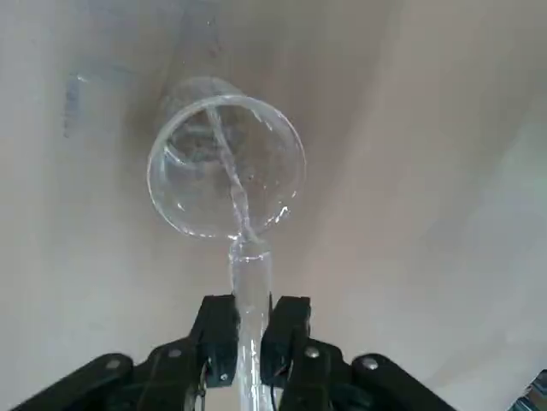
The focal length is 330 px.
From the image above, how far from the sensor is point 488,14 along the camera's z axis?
270mm

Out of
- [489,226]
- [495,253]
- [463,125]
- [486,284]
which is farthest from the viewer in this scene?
[486,284]

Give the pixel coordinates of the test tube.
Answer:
(250,283)

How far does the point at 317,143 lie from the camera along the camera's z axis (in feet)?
0.909

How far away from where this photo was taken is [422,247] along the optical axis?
0.379 meters

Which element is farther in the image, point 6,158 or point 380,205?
point 380,205

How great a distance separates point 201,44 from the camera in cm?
21.7

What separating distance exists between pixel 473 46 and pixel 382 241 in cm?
19.7

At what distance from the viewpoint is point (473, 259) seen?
0.421 m

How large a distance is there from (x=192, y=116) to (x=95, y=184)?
86mm

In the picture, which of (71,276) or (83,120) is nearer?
(83,120)

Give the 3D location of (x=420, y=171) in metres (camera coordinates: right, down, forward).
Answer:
(0.142, -0.037, 0.326)

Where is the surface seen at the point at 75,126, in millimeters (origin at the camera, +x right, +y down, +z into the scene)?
(-133, -55, 217)

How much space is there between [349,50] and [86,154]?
205 millimetres

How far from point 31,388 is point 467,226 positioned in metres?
0.483

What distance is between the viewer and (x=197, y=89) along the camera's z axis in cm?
22.9

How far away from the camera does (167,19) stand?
20.5 centimetres

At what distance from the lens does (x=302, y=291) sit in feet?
1.159
